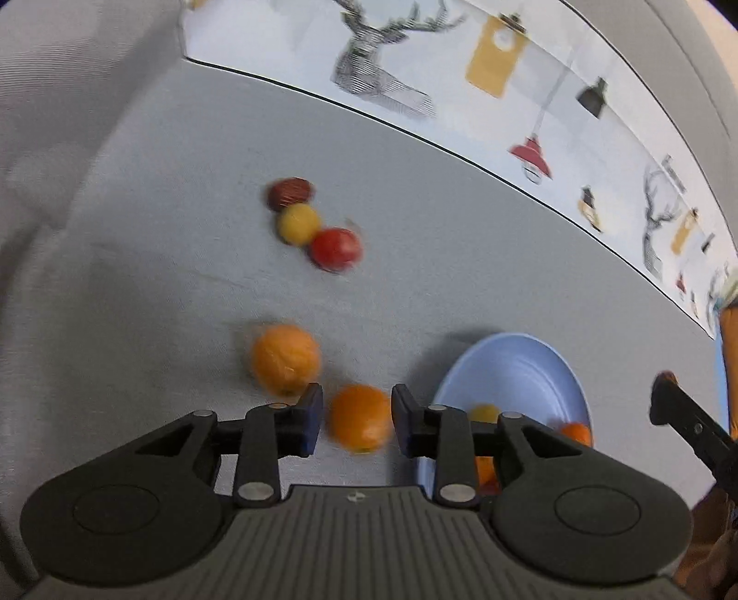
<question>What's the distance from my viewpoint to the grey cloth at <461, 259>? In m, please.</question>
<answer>About 0.286m from the camera.</answer>
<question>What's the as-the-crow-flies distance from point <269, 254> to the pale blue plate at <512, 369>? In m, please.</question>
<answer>I'd say 0.208m.</answer>
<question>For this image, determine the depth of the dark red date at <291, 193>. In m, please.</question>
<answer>Roughly 0.219m from the viewpoint.</answer>
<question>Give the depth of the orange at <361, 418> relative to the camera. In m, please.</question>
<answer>It's about 0.169m away.</answer>
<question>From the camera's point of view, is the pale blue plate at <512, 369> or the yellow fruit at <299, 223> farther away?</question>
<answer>It would be the pale blue plate.</answer>
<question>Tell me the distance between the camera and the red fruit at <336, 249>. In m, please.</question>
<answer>Somewhere near 0.213m.</answer>
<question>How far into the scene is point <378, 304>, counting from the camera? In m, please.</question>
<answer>0.239m, roughly.</answer>
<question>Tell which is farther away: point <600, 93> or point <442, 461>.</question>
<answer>Point <600, 93> is deeper.</answer>
